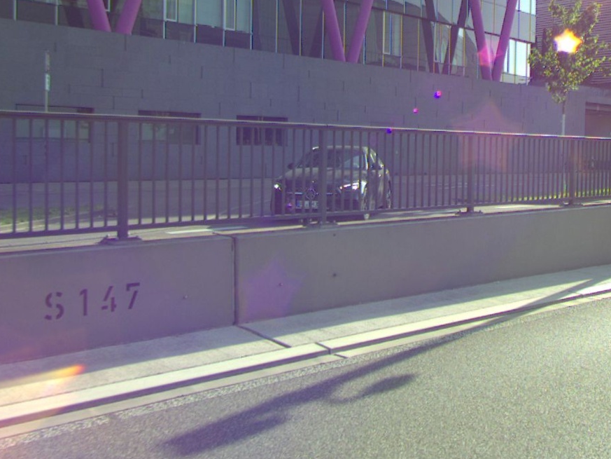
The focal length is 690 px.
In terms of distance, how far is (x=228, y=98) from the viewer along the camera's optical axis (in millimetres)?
26318

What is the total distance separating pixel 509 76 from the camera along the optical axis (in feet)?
135

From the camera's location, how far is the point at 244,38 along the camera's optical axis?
28.4 metres

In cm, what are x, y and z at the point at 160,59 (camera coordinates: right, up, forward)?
(-513, 580, 2442)

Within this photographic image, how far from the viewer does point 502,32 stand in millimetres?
37352

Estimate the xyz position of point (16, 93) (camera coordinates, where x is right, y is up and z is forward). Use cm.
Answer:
(-894, 407, 2156)

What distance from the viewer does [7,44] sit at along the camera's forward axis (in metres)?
21.2

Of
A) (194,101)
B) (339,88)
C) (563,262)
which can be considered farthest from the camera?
(339,88)

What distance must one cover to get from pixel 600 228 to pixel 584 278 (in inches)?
66.9

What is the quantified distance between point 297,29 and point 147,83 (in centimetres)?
857

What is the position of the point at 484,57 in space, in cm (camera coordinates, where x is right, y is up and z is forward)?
(960, 888, 3625)

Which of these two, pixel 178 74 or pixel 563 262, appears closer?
pixel 563 262

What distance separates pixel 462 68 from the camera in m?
38.0

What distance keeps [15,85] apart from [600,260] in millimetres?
18043

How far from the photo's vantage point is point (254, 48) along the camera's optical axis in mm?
26800

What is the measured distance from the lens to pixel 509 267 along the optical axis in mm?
8968

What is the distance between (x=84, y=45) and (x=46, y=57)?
12.7 ft

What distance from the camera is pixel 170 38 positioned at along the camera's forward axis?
24559 mm

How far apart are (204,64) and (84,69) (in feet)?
14.8

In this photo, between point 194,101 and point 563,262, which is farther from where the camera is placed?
point 194,101

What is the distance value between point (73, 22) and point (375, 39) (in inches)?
591

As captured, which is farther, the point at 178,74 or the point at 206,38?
the point at 206,38

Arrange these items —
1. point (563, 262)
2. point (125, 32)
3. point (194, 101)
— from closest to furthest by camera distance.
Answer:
point (563, 262)
point (125, 32)
point (194, 101)
